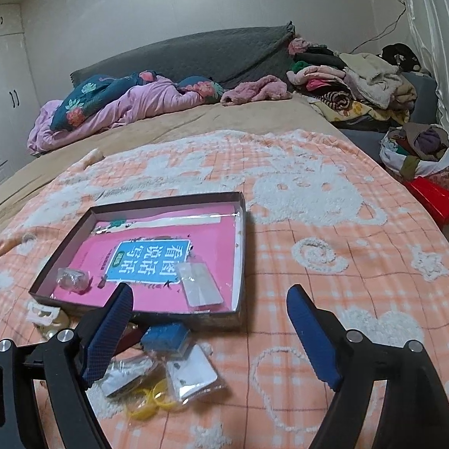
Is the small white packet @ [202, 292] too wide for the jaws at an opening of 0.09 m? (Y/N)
N.
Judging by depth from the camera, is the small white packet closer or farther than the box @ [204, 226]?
closer
